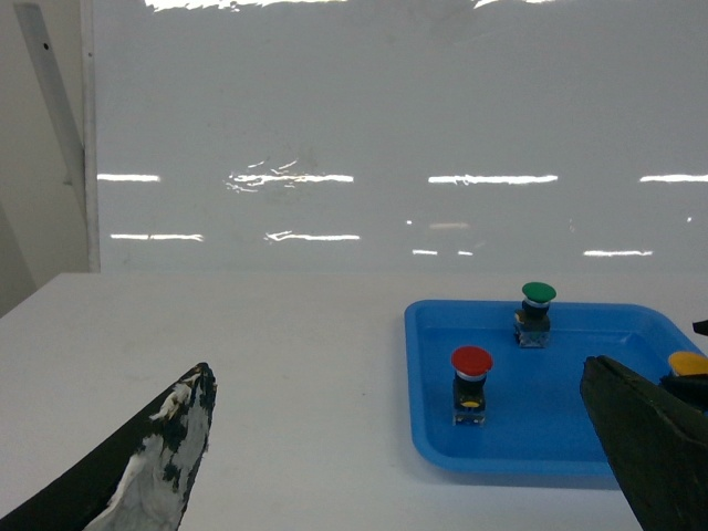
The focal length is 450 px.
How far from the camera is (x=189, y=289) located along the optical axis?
691mm

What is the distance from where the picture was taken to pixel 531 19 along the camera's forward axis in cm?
68.0

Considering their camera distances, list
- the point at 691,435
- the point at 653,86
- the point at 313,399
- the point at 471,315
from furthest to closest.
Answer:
the point at 653,86, the point at 471,315, the point at 313,399, the point at 691,435

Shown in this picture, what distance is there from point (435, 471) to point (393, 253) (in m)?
0.40

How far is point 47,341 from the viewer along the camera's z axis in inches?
22.72

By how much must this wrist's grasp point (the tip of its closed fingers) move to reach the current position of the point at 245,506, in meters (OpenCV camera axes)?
(-0.108, 0.170, 0.276)

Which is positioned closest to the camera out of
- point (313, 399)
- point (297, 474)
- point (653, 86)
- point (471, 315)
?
point (297, 474)

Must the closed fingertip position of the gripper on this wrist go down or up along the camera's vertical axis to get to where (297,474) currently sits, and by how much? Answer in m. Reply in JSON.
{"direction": "down", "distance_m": 0.154}

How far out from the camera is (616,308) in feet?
1.88

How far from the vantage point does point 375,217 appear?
72.8 centimetres

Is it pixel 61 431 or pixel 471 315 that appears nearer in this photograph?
pixel 61 431

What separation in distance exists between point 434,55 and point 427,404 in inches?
20.89

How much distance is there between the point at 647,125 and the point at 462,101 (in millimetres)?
295

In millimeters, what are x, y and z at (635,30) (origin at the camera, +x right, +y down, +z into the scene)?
(416, -379, 681)

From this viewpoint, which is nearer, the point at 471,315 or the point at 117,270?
the point at 471,315

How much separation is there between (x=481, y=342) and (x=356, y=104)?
41.6 cm

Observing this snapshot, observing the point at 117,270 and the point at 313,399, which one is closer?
the point at 313,399

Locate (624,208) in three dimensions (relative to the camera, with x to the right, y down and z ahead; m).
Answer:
(0.422, -0.112, 0.720)

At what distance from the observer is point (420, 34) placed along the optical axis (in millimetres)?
689

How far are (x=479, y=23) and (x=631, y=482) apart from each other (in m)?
0.75

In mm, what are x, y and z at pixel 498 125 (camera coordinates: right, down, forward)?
(213, -241, 704)

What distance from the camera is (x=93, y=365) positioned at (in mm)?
536

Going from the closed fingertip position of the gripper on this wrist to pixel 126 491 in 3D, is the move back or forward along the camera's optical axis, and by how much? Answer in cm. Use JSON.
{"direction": "back", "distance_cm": 3.4}

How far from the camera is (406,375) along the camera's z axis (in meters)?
0.51

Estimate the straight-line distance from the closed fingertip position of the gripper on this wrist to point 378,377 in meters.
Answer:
0.42

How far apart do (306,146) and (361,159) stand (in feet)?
0.29

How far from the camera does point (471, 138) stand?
70.8 cm
